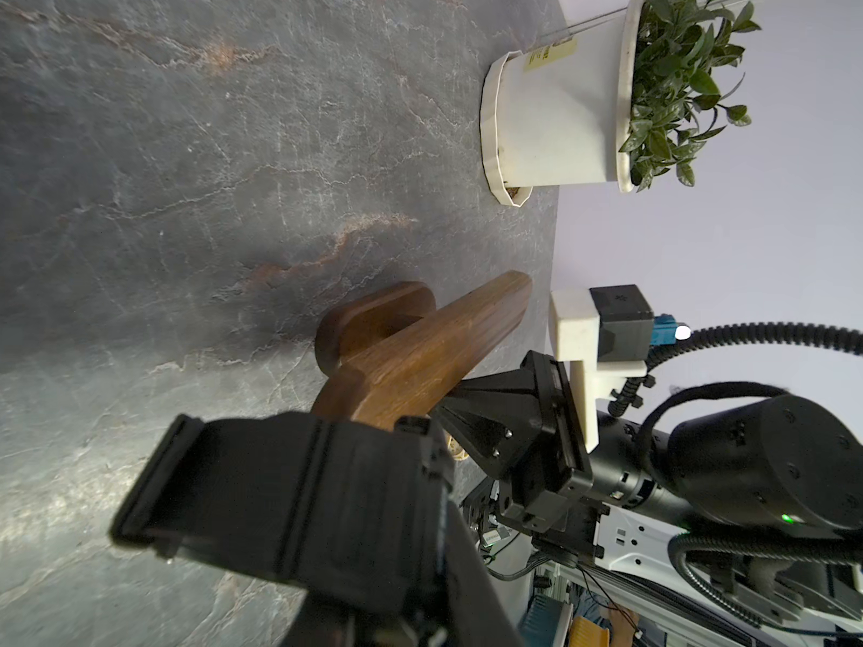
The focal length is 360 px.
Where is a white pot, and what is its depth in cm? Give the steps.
Location: (559, 93)
Opposite edges: (483, 97), (631, 106)
Size in the image = sqrt((631 - 483)^2 + (106 - 97)^2) = 148 px
Actual size: about 14.3 cm
Distance = focal length * actual size / size in the image = 360 * 14.3 / 148 = 34.8 cm
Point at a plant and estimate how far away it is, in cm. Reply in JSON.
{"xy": [681, 48], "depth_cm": 29.6}
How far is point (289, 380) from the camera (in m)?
0.228
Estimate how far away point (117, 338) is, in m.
0.154
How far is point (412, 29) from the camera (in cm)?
29.5
